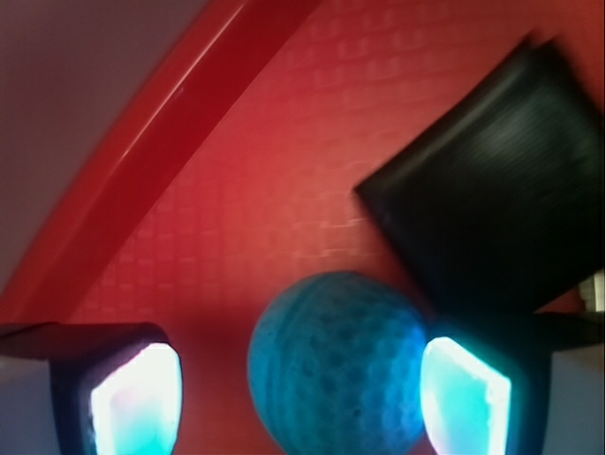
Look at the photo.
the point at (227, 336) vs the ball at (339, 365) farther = The point at (227, 336)
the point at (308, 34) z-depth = 9.2 cm
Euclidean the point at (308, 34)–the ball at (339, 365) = 9.2 cm
